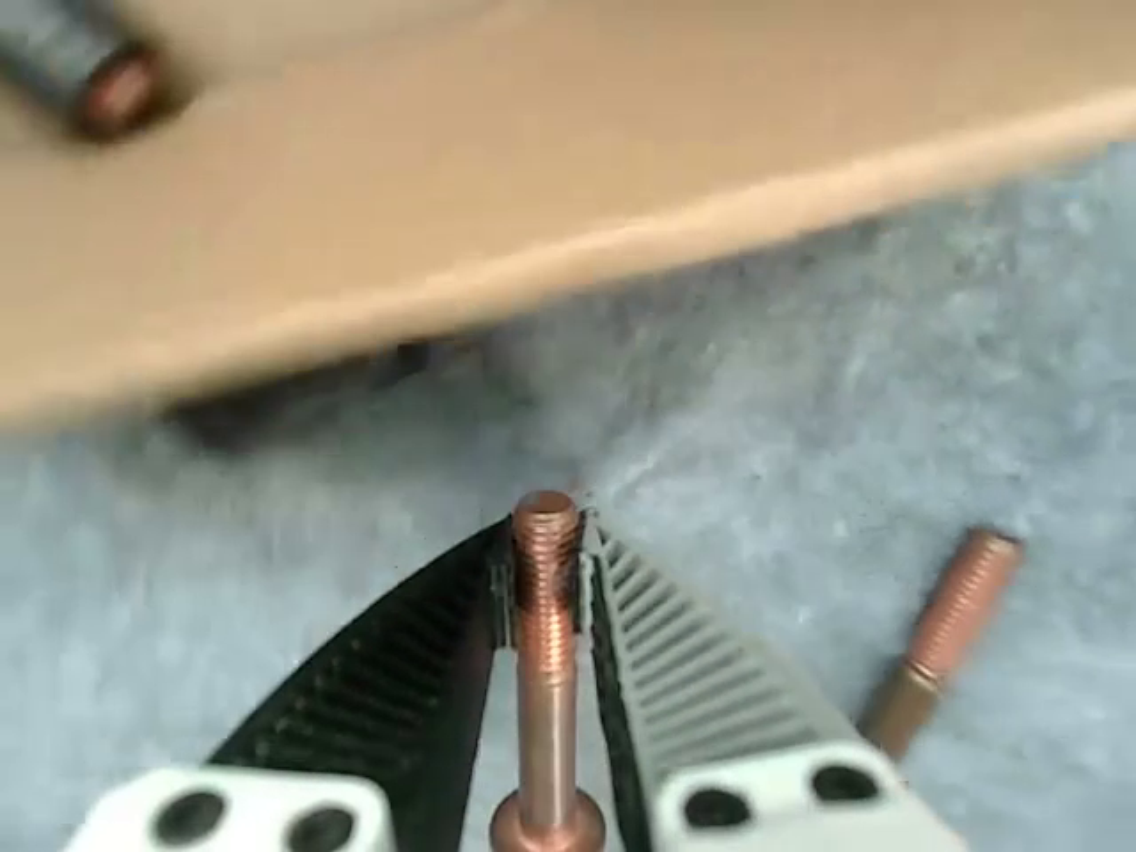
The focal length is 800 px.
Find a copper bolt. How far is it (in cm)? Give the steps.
Location: (980, 572)
Edge pixels: (917, 628), (967, 655)
Size in the image = √((967 - 917)² + (655 - 628)²) = 57 px
True size ≈ 1.0 cm
Depth = focal length × true size / size in the image = 800 × 1.0 / 57 = 14.0 cm
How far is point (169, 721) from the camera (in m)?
0.17
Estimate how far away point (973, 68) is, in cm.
7.1
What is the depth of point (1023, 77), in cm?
6.8
